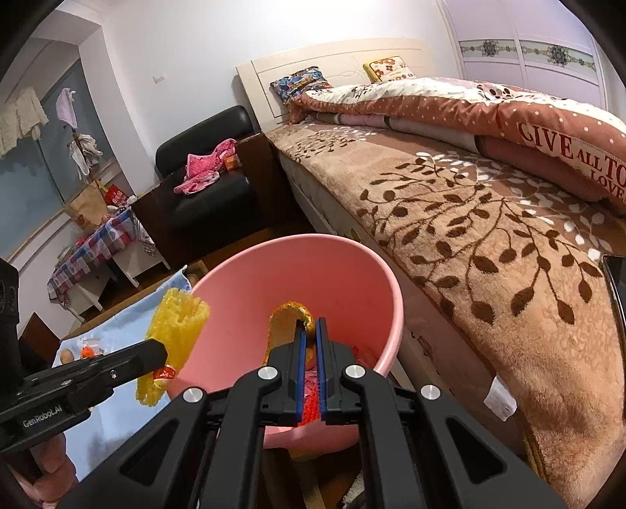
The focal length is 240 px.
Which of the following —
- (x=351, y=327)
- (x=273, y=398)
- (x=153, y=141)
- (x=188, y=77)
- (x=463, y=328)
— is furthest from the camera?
(x=153, y=141)

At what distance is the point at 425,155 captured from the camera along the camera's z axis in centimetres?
37.0

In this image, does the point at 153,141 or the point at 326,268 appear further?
the point at 153,141

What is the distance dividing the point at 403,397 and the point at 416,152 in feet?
1.458

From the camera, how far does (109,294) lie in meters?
1.573

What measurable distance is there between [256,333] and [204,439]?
0.835ft

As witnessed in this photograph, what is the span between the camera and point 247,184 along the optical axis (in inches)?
49.02

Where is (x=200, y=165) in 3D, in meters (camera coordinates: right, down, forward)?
(-0.729, -0.662, 1.361)

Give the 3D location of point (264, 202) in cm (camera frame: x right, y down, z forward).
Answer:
(-26.6, -36.1, 132.2)

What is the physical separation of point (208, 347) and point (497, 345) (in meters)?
0.282

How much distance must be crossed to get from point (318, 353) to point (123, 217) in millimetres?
1615

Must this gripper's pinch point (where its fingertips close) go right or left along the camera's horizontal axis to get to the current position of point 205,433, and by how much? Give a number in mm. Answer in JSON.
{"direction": "left", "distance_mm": 35}

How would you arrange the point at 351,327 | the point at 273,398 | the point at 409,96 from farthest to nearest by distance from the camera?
1. the point at 409,96
2. the point at 351,327
3. the point at 273,398

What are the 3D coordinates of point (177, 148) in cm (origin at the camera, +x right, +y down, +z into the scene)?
(-99.1, -87.4, 143.3)

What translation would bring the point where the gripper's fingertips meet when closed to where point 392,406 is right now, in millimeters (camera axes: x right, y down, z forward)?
(23, 6, -69)

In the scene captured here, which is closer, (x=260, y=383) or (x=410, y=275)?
(x=260, y=383)

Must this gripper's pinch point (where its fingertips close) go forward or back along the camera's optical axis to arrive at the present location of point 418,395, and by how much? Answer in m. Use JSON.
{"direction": "back", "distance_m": 0.065}

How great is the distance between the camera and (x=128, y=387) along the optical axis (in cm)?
21.0

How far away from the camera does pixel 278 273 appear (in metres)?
0.288

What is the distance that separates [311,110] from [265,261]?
1.358 metres

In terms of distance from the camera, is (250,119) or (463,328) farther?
(250,119)

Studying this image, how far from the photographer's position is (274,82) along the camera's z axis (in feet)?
4.475

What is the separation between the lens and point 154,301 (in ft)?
1.015

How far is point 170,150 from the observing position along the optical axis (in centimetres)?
143.3

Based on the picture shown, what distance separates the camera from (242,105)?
58.86 inches

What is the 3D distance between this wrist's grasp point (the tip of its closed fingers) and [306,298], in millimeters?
171

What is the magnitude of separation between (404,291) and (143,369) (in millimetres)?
292
